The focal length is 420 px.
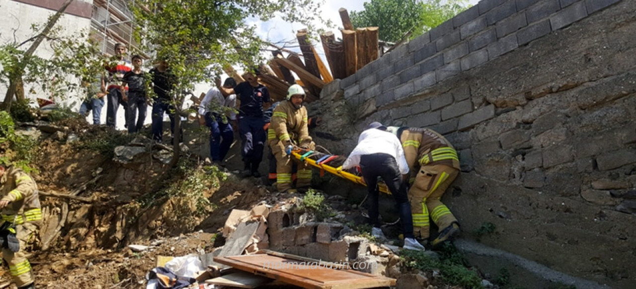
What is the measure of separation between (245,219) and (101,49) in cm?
1253

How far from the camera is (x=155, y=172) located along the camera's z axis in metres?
7.30

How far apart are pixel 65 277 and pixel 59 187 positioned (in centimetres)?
212

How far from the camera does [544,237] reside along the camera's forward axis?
396 cm

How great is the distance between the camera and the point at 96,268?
560cm

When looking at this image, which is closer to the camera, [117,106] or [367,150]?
[367,150]

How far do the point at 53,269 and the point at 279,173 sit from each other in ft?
11.4

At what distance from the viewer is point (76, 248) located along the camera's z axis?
655 cm

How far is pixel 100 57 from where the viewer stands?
7.09 m

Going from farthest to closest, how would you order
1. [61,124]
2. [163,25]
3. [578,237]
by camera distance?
[61,124]
[163,25]
[578,237]

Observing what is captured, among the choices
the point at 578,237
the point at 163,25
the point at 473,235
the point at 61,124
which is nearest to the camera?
the point at 578,237

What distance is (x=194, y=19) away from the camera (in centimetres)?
667

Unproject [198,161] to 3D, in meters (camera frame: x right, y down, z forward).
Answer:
(-2.07, 0.30, 7.25)

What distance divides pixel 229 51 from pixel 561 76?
4733 millimetres

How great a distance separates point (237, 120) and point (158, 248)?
272 centimetres

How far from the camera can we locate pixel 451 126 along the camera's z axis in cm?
523

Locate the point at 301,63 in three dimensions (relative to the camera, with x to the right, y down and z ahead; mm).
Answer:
(-313, -1564, 8125)

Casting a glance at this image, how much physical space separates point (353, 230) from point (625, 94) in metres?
2.87

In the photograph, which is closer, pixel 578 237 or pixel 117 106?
pixel 578 237

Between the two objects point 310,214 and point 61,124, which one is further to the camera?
point 61,124

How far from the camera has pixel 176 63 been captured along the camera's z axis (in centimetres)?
641

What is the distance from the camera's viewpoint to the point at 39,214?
223 inches

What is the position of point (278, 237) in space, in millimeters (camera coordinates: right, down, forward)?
(-489, 1168, 5258)
